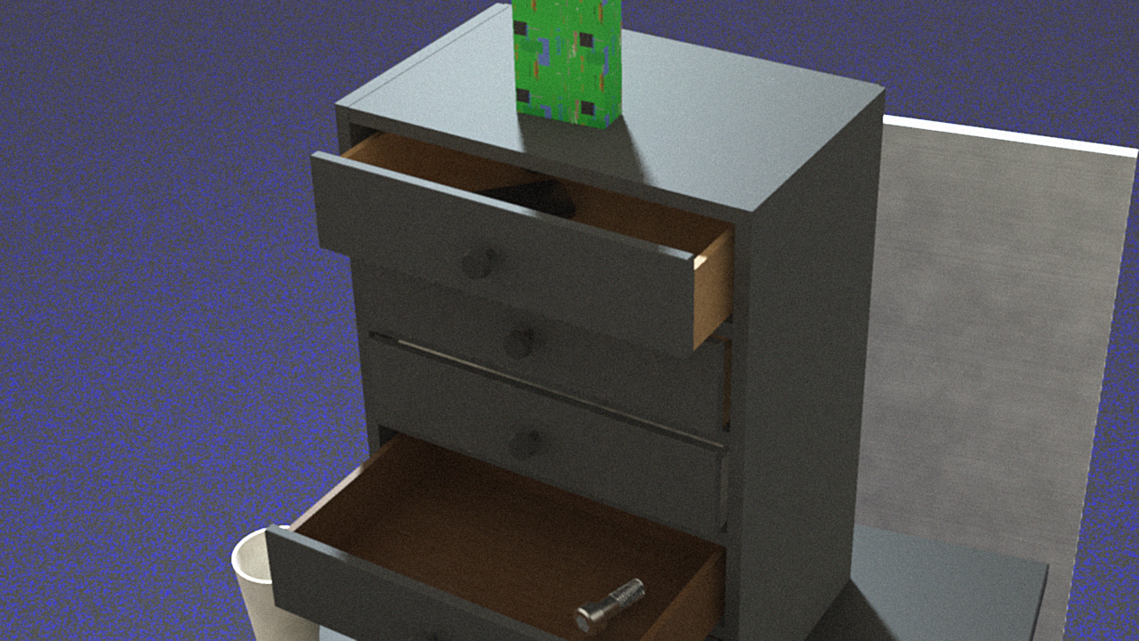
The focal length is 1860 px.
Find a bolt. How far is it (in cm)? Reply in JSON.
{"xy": [606, 608], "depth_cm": 174.9}
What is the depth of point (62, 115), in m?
5.211
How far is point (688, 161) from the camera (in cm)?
159.4
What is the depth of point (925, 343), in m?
2.351
